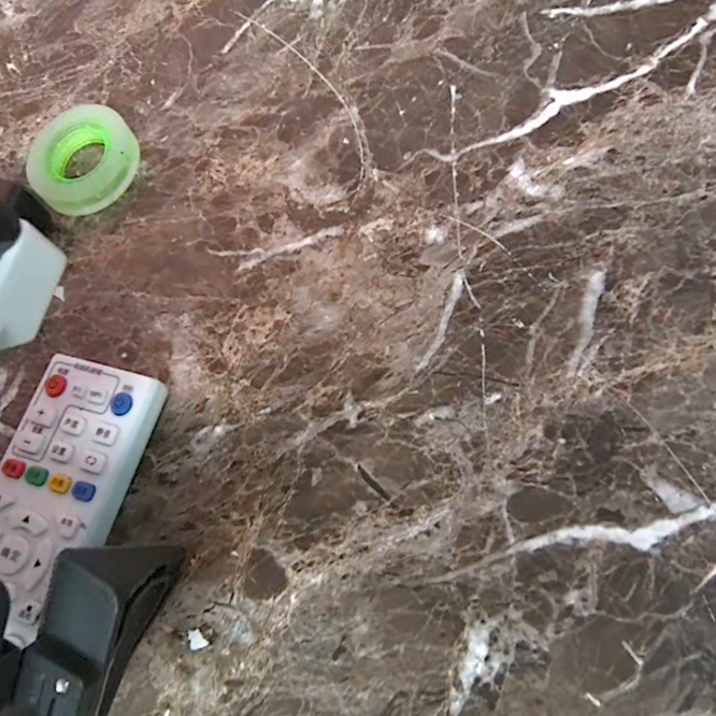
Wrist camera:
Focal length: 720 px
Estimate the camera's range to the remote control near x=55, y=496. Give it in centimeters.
26.6
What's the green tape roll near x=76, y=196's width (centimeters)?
5.0
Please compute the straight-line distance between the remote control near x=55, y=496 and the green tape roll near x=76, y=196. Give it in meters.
0.134
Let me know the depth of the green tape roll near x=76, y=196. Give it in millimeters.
331
